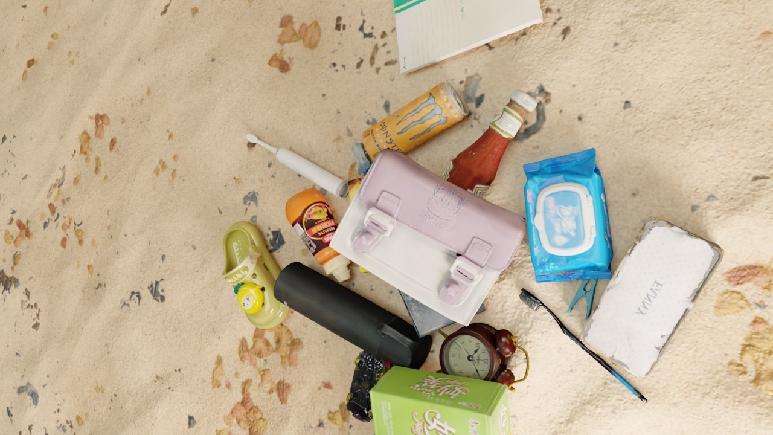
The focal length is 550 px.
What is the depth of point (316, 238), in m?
0.804
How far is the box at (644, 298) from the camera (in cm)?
62.1
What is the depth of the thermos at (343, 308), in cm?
79.0
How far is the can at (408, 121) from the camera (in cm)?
77.1
